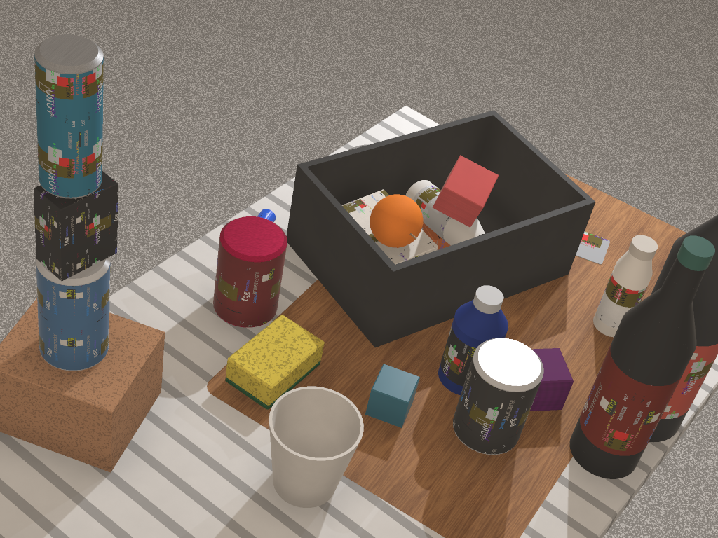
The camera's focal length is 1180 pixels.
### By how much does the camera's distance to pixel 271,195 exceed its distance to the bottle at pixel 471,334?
0.26 metres

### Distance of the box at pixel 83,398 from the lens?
1.11 metres

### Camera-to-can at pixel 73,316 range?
1.08 metres

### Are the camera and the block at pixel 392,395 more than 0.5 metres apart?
yep

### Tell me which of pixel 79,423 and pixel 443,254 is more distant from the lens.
pixel 443,254

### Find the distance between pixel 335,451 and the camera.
1.19 metres

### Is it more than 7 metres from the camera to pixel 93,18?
nope

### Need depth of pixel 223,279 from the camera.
1.30 metres

